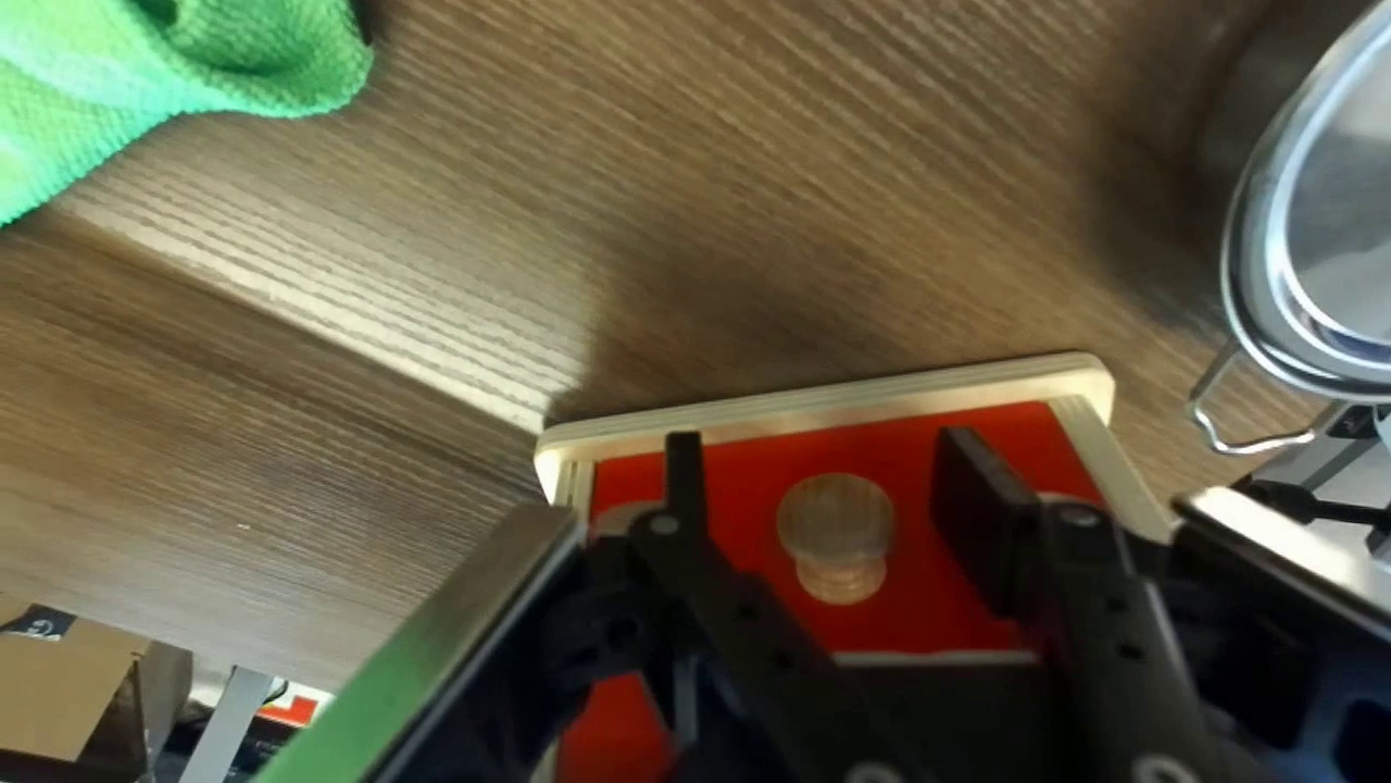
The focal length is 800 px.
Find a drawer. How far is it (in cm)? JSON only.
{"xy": [749, 491], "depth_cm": 19.3}
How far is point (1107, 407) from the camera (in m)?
0.202
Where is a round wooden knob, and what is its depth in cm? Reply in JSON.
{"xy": [835, 527], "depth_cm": 17.6}
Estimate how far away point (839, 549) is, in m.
0.170
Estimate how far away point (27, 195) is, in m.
0.171
